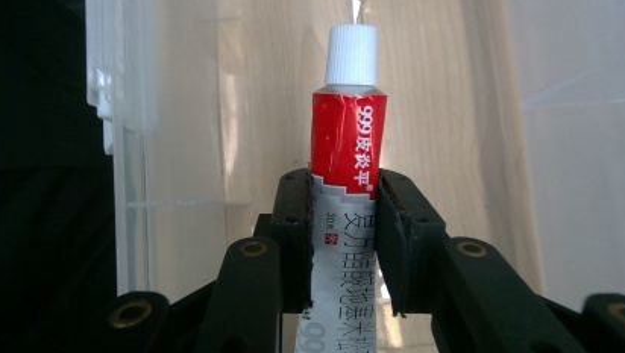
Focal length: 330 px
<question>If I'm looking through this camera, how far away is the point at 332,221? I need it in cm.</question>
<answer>It's roughly 9.3 cm from the lens.</answer>
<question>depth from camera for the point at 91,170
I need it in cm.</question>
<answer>Approximately 20.2 cm.</answer>
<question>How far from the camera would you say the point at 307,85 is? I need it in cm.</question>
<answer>That's 20.9 cm.</answer>
